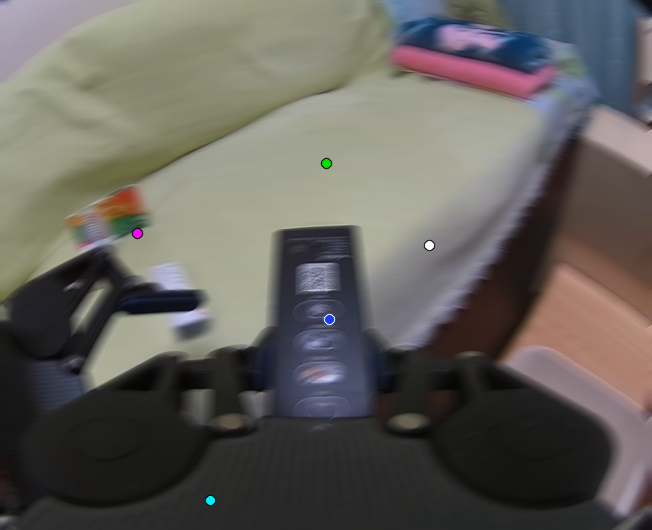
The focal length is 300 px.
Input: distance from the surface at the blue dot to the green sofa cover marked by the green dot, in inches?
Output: 15.9 inches.
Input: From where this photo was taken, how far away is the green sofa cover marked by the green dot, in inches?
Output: 18.6 inches.
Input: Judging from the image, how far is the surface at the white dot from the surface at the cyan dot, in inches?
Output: 15.2 inches.
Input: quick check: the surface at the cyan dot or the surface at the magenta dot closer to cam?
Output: The surface at the cyan dot.
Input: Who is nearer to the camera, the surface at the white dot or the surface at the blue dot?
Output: The surface at the blue dot.
